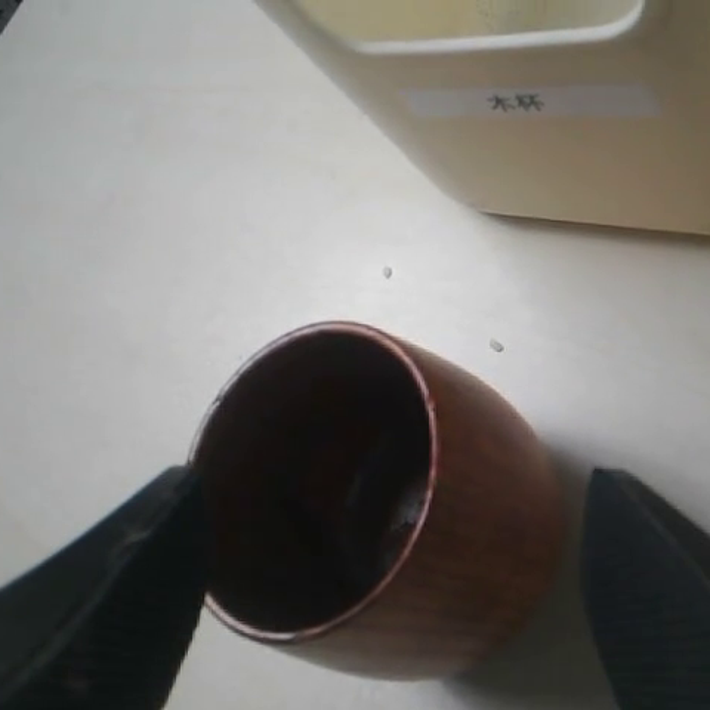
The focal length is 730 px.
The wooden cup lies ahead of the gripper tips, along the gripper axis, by 78 mm.
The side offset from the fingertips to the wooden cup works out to 4 mm left.
